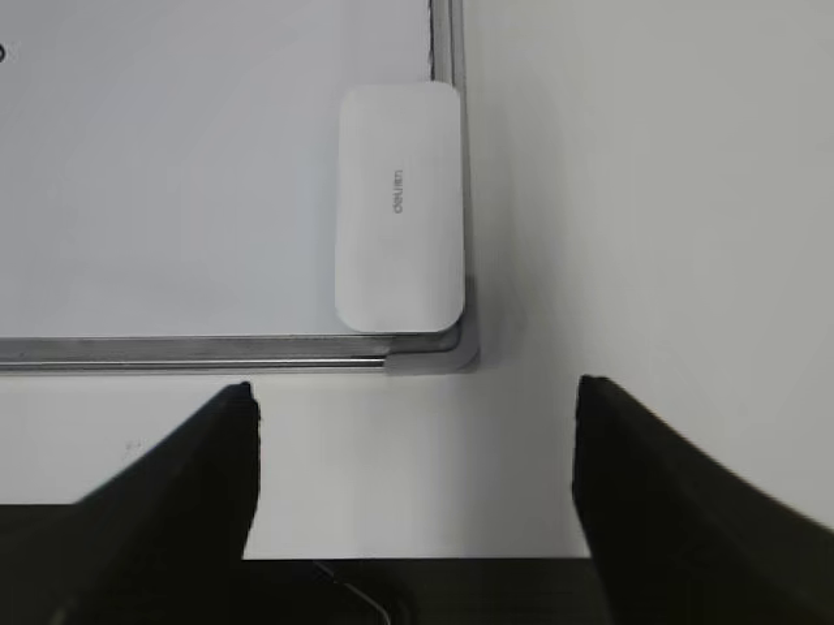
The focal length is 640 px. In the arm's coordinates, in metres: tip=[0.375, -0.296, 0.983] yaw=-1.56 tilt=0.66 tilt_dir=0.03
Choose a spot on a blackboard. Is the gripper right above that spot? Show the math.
Blackboard: pixel (196, 169)
Where the gripper would land: (414, 433)
Gap right in the image ≈ -0.116 m
Gap up in the image ≈ 0.141 m
Image right, in the arm's axes = (cos(yaw), sin(yaw)) = (cos(-1.56), sin(-1.56)) = (0.011, -1.000)
Image up, in the arm's axes = (-sin(yaw), cos(yaw)) = (1.000, 0.011)
Move = gap right × image right + gap up × image up = -0.116 × (0.011, -1.000) + 0.141 × (1.000, 0.011) = (0.140, 0.118) m
Target = tip + move = (0.375, -0.296) + (0.140, 0.118) = (0.515, -0.178) m
Distance to move = √(0.140² + 0.118²) = 0.183 m
Lined up (within 0.02 m)? 0.183 ≥ 0.02, so no
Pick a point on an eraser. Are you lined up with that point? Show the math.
Eraser: pixel (400, 206)
Where the gripper would land: (414, 433)
Gap right in the image ≈ -0.005 m
Gap up in the image ≈ 0.106 m
Image right, in the arm's axes = (cos(yaw), sin(yaw)) = (cos(-1.56), sin(-1.56)) = (0.011, -1.000)
Image up, in the arm's axes = (-sin(yaw), cos(yaw)) = (1.000, 0.011)
Move = gap right × image right + gap up × image up = -0.005 × (0.011, -1.000) + 0.106 × (1.000, 0.011) = (0.106, 0.006) m
Target = tip + move = (0.375, -0.296) + (0.106, 0.006) = (0.481, -0.290) m
Distance to move = √(0.106² + 0.006²) = 0.106 m
Lined up (within 0.02 m)? 0.106 ≥ 0.02, so no
